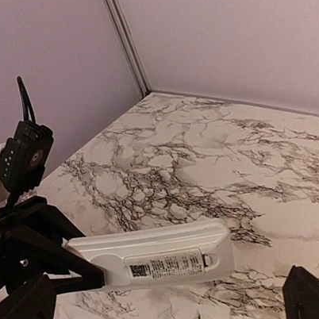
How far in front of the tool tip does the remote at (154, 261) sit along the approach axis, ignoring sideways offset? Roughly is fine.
7 cm.
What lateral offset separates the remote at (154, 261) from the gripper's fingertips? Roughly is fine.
Left by 1 cm.
